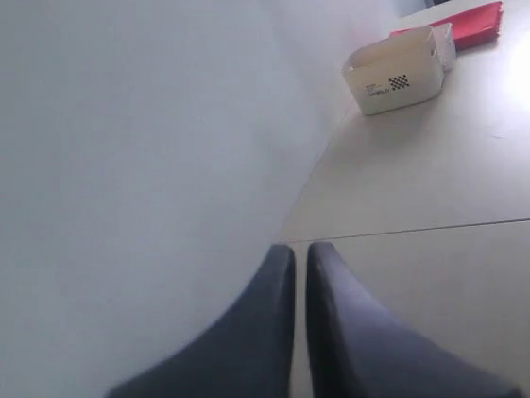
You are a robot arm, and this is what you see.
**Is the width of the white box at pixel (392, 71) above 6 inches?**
yes

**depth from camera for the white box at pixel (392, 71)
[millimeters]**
I'd estimate 1211 millimeters.

